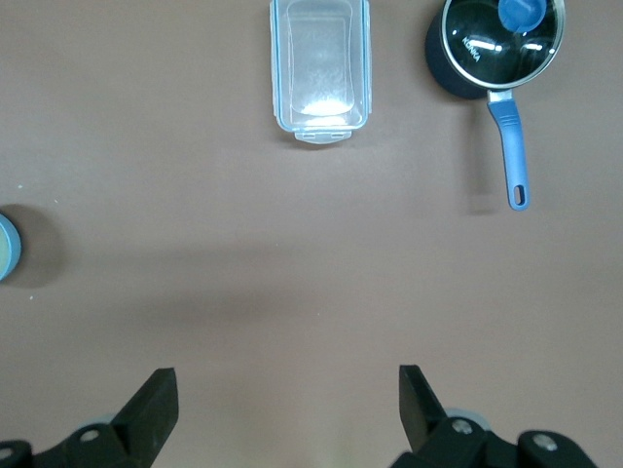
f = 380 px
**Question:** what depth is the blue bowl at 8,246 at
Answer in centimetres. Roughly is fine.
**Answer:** Maybe 56 centimetres.

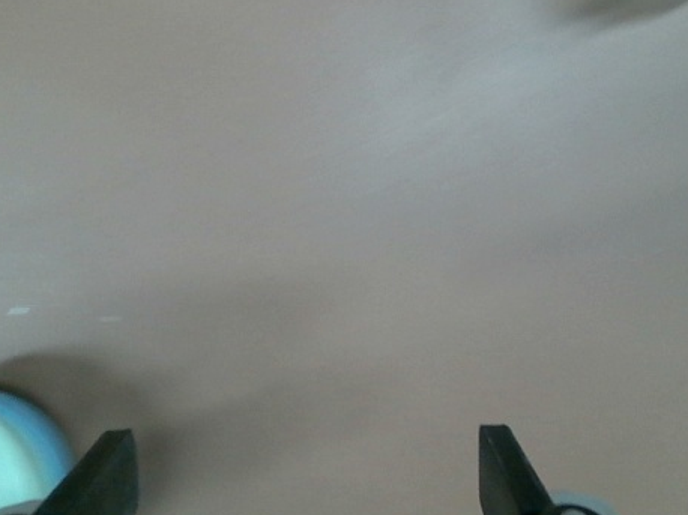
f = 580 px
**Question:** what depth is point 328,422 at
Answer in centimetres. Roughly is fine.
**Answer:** Maybe 39 centimetres.

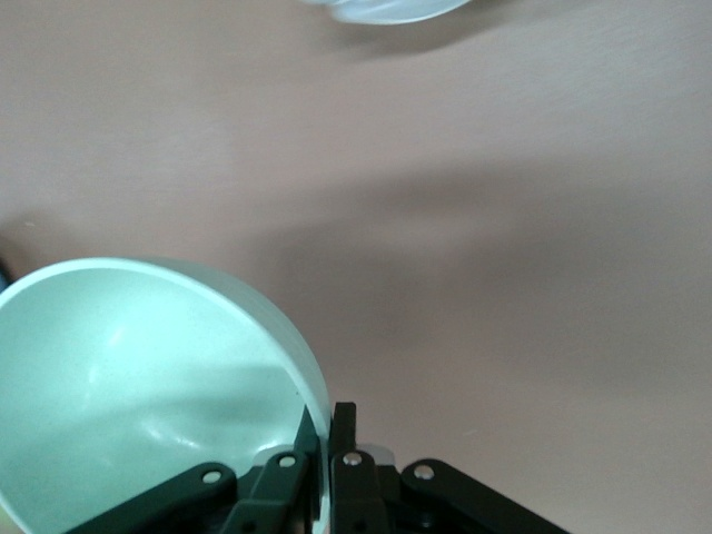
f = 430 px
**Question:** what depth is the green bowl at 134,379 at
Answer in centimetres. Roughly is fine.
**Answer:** Maybe 18 centimetres.

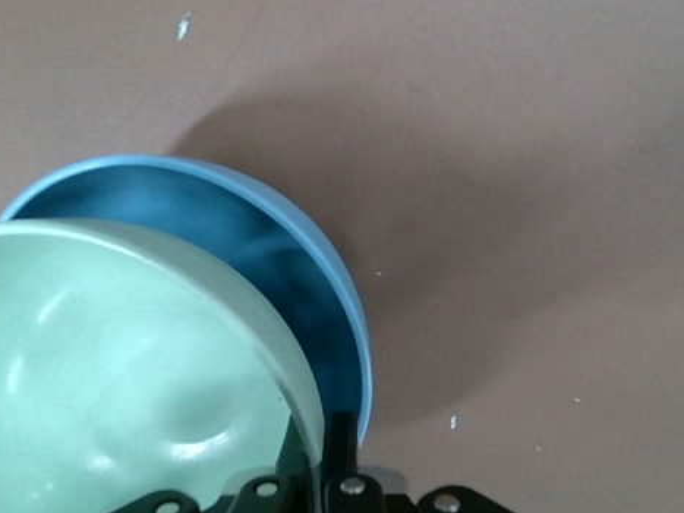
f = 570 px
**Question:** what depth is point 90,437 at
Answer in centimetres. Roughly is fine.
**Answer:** Maybe 19 centimetres.

